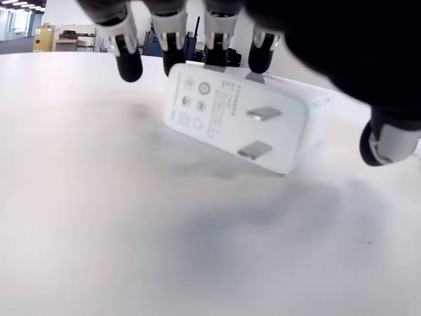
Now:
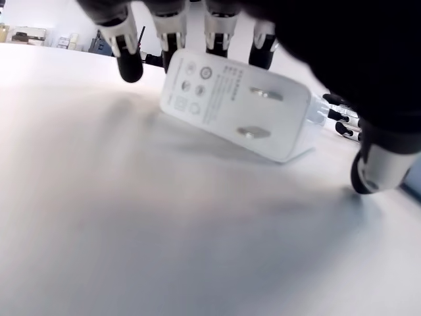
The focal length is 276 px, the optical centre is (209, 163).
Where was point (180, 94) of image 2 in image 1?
moved
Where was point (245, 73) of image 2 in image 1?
moved
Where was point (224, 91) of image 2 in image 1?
moved
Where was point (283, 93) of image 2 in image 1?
moved
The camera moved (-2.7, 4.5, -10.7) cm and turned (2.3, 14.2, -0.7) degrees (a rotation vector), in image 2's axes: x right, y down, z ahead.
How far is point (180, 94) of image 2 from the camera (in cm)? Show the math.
Same point in image 1: it moved, so can't triangulate
Depth by eye ≈ 9.7 cm
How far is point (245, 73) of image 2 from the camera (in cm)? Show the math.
Same point in image 1: it moved, so can't triangulate
Depth by eye ≈ 8.3 cm
